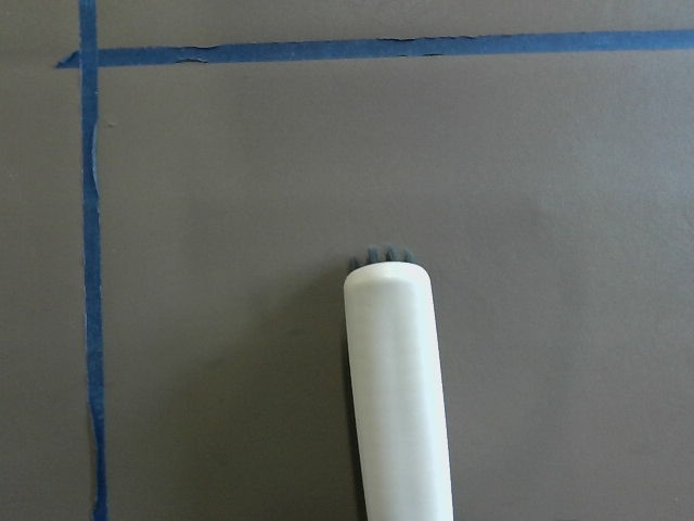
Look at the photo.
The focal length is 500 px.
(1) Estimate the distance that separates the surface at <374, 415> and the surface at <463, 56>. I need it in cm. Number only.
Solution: 19.2
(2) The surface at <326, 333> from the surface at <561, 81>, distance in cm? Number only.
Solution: 18.7
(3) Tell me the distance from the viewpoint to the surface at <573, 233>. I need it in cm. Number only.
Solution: 27.2
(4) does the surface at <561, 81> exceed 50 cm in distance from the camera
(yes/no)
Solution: no
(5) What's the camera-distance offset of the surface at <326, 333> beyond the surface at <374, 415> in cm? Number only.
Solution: 5.5
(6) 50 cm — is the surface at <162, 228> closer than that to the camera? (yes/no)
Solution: yes
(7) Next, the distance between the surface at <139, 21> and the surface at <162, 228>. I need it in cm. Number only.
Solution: 11.6
